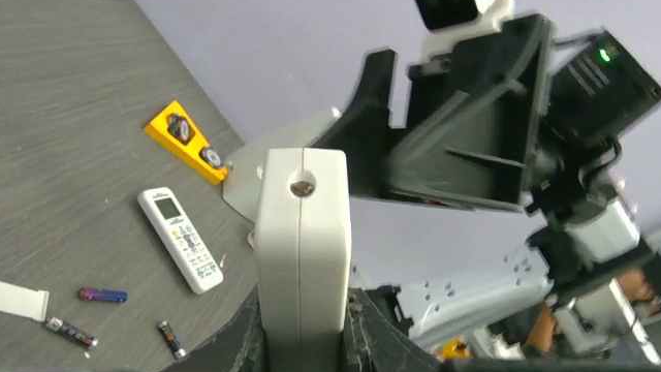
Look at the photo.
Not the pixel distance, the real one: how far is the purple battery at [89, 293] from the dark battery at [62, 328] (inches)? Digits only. 1.6
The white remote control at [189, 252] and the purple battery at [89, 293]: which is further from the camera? white remote control
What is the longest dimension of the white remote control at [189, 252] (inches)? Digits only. 5.2
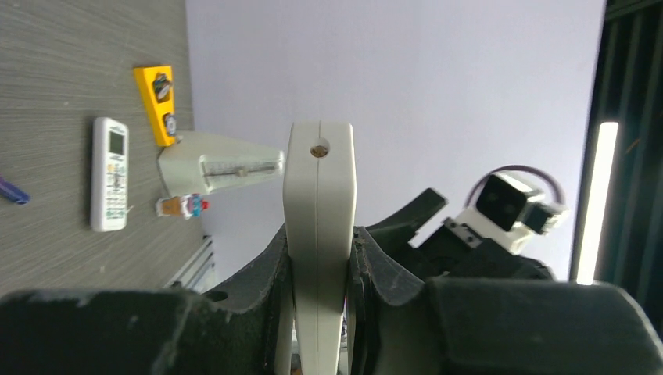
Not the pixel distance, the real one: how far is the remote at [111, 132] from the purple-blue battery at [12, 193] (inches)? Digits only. 5.3
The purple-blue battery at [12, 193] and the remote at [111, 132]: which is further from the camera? remote
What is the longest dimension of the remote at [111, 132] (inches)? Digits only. 5.2
